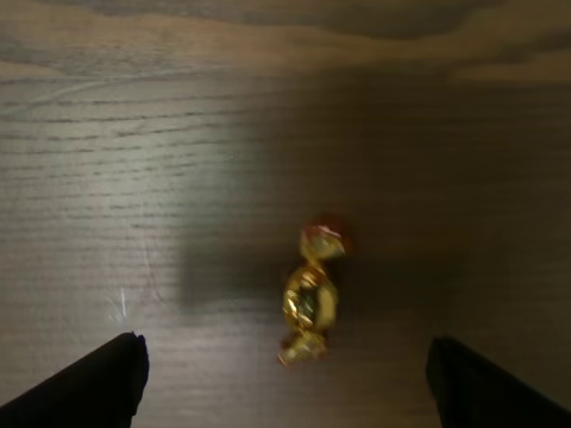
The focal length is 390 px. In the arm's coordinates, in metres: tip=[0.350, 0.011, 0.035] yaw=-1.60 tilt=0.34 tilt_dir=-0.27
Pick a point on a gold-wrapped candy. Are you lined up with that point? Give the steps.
Gold-wrapped candy: pixel (311, 293)
Going straight down, the gripper lands at: (284, 280)
Offset right in the image ≈ 0.009 m
Offset up in the image ≈ -0.004 m
Image right, in the arm's axes = (cos(yaw), sin(yaw)) = (cos(-1.60), sin(-1.60)) = (-0.029, -1.000)
Image up, in the arm's axes = (-sin(yaw), cos(yaw)) = (1.000, -0.029)
Move = offset right × image right + offset up × image up = 0.009 × (-0.029, -1.000) + (-0.004) × (1.000, -0.029) = (-0.004, -0.009) m
New position = tip + move = (0.350, 0.011) + (-0.004, -0.009) = (0.346, 0.002) m
Distance to move = √((-0.004)² + (-0.009)²) = 0.010 m
Lined up (within 0.02 m)? 0.010 < 0.02, so yes
